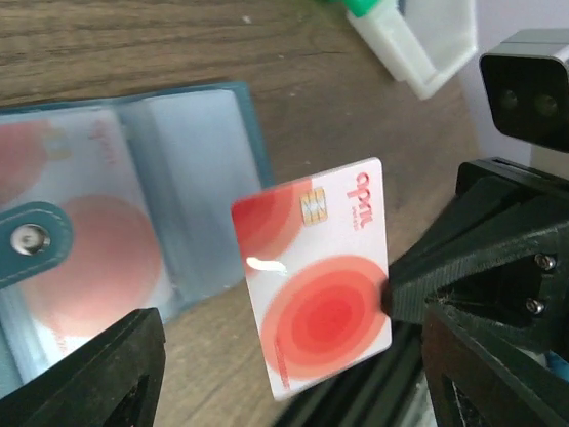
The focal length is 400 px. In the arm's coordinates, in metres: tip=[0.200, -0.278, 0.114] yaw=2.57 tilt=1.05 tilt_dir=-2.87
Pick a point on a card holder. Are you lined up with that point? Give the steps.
Card holder: pixel (147, 170)
Where the gripper would land if lowered straight down: (109, 318)
Error right in the image ≈ 0.009 m
Error up in the image ≈ 0.062 m
Image right, in the arm's axes = (cos(yaw), sin(yaw)) = (cos(2.57), sin(2.57)) = (-0.841, 0.541)
Image up, in the arm's axes = (-sin(yaw), cos(yaw)) = (-0.541, -0.841)
Move = error right · image right + error up · image up = 0.009 · (-0.841, 0.541) + 0.062 · (-0.541, -0.841) = (-0.041, -0.047) m
Goal = tip + move = (0.200, -0.278) + (-0.041, -0.047) = (0.159, -0.325) m
Distance to move = √((-0.041)² + (-0.047)²) = 0.062 m
Lined up (within 0.02 m)? 0.062 ≥ 0.02, so no
